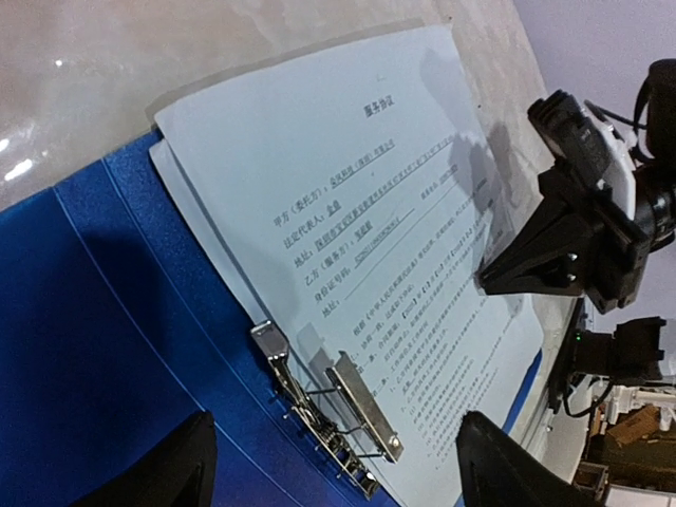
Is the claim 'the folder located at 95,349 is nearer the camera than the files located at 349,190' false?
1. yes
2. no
2. no
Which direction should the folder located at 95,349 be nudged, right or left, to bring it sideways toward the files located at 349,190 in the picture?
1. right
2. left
1. right
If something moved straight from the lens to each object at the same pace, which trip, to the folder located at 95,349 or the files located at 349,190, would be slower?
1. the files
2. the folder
1. the files
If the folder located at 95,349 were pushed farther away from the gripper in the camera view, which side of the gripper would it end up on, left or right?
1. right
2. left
2. left
